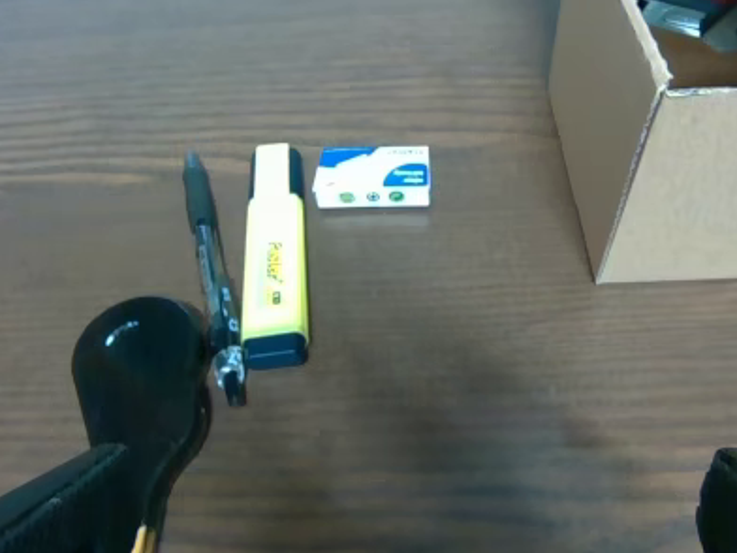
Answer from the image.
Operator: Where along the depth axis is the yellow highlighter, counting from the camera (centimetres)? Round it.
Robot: 25
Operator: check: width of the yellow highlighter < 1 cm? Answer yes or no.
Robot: no
